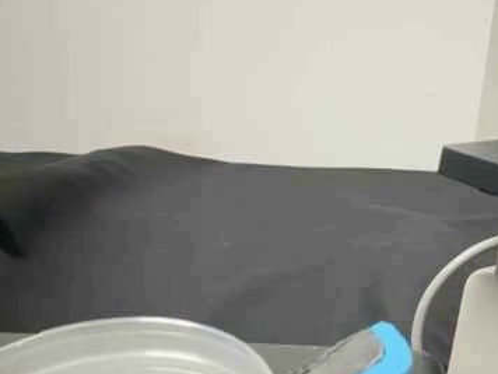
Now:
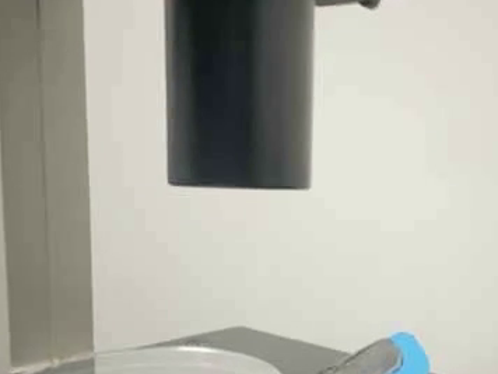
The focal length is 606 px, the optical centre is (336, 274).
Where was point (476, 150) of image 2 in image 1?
out of view
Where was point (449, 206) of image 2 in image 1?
out of view
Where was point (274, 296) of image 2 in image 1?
out of view
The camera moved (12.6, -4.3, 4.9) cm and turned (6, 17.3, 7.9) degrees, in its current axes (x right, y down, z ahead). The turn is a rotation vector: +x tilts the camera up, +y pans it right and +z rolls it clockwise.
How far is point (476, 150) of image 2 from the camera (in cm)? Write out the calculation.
In image 1: out of view, so can't triangulate
Depth ~ 50.6 cm
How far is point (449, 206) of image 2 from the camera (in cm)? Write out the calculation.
In image 1: out of view, so can't triangulate
Depth ~ 52.1 cm
